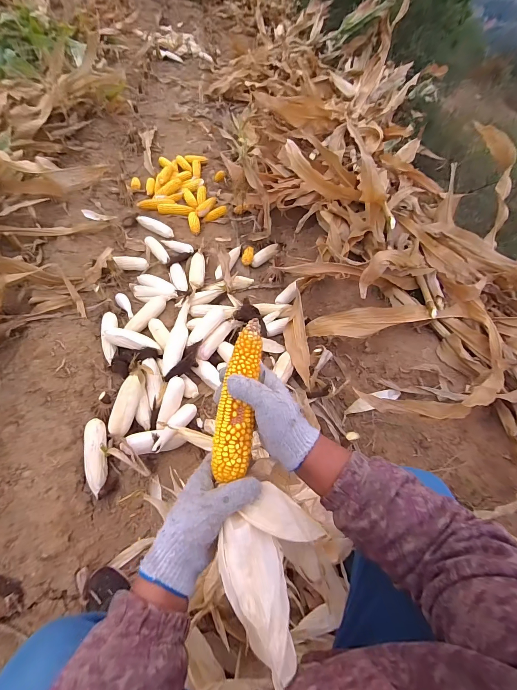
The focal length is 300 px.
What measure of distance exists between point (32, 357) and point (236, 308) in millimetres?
691

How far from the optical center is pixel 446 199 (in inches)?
58.76

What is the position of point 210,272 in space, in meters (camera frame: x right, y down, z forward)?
(-0.207, -0.315, 1.302)

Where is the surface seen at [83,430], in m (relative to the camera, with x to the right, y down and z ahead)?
(-0.510, 0.249, 0.874)

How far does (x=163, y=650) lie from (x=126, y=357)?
0.874 metres

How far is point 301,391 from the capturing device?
936mm

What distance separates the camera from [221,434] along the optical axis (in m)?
0.376

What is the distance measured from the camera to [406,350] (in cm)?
107.8

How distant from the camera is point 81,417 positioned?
0.897 metres

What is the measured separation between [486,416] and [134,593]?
3.416 ft

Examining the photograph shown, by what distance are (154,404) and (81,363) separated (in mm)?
302

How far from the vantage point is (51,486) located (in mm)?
774

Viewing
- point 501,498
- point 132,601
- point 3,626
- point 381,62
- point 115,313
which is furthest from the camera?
point 381,62

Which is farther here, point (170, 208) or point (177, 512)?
point (170, 208)

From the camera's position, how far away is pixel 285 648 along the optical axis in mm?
281

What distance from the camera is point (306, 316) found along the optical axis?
1.232 m

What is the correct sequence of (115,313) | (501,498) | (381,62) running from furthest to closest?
(381,62), (115,313), (501,498)

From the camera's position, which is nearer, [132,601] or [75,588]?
[132,601]

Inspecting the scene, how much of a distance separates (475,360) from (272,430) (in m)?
0.963

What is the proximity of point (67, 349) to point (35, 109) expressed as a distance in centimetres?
157.0

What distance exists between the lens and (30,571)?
66.6cm

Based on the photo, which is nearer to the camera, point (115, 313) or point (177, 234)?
point (115, 313)

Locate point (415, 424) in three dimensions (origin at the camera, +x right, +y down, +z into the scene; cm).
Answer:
(49.5, 25.1, 94.1)
